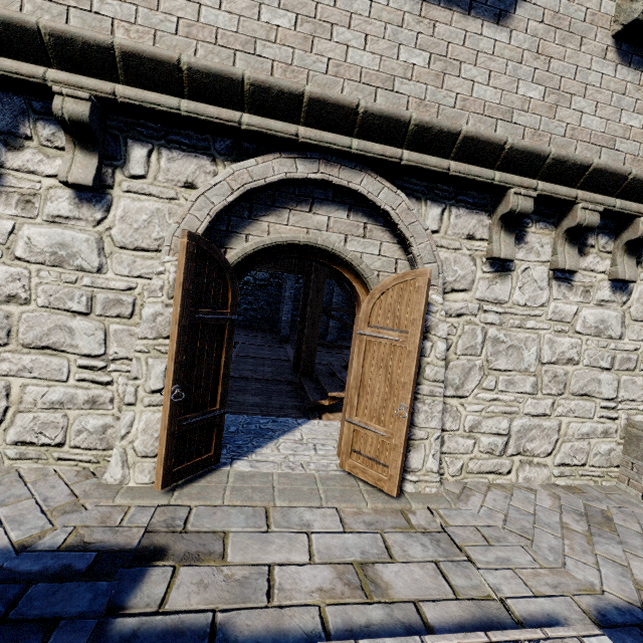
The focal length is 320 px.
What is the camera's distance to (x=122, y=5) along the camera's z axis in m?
3.04

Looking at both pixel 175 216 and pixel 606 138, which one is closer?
pixel 175 216

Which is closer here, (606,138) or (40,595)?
(40,595)

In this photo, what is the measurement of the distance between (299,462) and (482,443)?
2.58 meters

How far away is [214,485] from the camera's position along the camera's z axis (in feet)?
11.9

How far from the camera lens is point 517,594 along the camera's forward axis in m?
2.73

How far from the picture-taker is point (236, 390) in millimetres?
7410

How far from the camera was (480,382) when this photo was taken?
444 centimetres

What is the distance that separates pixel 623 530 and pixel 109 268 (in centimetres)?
665

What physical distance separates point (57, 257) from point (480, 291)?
5056mm

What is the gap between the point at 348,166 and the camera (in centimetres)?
375

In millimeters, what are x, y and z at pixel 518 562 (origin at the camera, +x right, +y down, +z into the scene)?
(1894, 2308, 3084)

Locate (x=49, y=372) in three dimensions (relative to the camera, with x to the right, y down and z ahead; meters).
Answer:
(-2.97, 0.55, 3.51)

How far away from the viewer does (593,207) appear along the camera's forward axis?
412 cm

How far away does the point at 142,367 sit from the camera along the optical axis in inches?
135

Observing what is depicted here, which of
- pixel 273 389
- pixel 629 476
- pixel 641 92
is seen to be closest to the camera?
pixel 641 92

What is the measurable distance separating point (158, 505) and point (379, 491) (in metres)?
2.46

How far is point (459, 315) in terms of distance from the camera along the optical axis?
14.1 ft

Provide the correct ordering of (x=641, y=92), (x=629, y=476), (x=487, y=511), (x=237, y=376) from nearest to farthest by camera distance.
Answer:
(x=487, y=511) < (x=641, y=92) < (x=629, y=476) < (x=237, y=376)

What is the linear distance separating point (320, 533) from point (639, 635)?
2.57 meters

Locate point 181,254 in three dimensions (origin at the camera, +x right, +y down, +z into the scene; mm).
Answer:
(-1373, -655, 3150)

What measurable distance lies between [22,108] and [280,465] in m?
4.90
